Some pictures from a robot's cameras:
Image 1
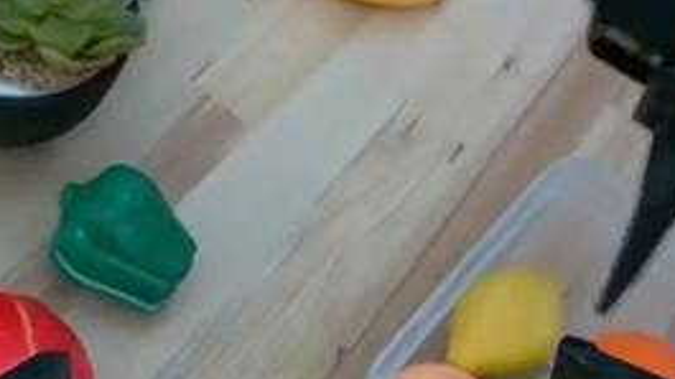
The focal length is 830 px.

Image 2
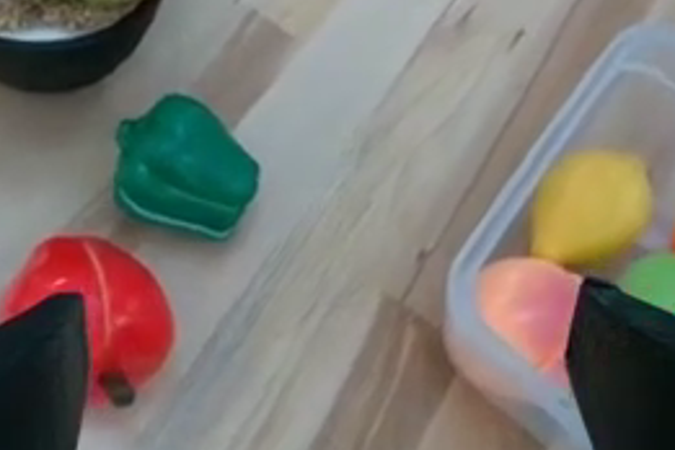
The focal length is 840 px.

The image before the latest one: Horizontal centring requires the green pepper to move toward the right.
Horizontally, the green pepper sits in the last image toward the left.
